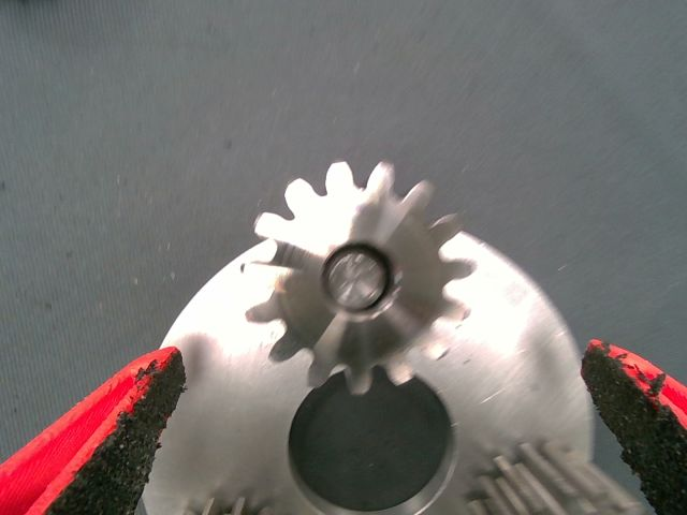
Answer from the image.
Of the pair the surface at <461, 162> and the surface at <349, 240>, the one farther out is the surface at <461, 162>.
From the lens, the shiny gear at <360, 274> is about 9.1 cm away.
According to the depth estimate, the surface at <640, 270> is 13.1 cm from the camera.
